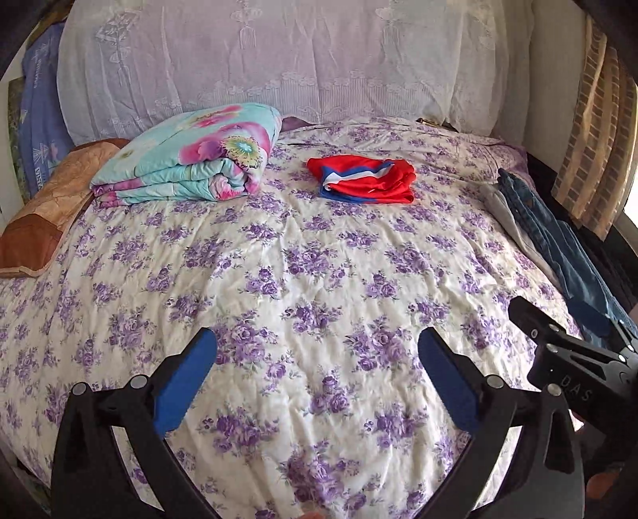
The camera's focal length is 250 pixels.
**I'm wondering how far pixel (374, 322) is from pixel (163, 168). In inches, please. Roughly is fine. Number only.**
19

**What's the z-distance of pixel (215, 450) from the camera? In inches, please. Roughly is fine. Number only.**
6

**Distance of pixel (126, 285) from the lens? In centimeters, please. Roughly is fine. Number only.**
28

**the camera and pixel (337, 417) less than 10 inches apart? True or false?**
true

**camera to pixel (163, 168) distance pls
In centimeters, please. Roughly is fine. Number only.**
40

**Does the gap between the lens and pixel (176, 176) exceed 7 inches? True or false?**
true

